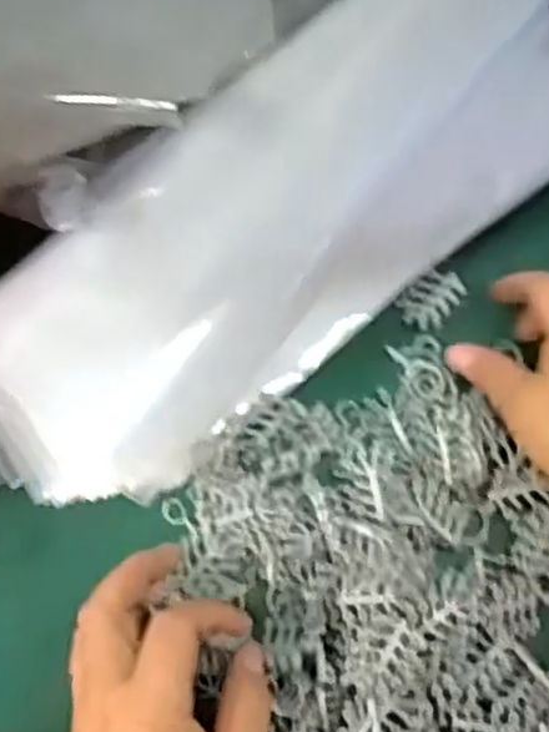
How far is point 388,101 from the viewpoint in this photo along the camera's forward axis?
39.9 cm

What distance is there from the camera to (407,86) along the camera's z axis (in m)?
0.401

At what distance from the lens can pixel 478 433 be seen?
0.410m

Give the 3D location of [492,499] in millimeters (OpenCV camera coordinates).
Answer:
(105, 64, 411)

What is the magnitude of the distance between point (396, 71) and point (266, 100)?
64 mm

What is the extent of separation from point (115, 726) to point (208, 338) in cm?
16.1

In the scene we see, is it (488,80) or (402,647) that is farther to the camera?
(488,80)

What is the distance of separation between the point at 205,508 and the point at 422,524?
102mm

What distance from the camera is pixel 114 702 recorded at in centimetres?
34.5

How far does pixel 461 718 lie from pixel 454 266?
0.722ft

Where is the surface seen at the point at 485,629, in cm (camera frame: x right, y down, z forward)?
(9.6, 11.8, 38.7)

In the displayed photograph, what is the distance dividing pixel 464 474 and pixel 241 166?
17.8 centimetres

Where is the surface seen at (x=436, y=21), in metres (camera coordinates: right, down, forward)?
(0.077, -0.165, 0.401)

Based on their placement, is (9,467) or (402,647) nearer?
(402,647)

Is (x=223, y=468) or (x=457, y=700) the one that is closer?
(x=457, y=700)

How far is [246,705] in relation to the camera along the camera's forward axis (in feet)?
1.155

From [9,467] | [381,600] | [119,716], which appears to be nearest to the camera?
[119,716]

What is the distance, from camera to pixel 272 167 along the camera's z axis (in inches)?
15.36

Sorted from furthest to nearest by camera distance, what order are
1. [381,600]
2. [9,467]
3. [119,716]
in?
[9,467] → [381,600] → [119,716]

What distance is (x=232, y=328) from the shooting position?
0.391 meters

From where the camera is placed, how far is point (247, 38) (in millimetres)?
443

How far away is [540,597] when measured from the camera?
0.403m

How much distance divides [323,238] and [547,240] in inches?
5.33
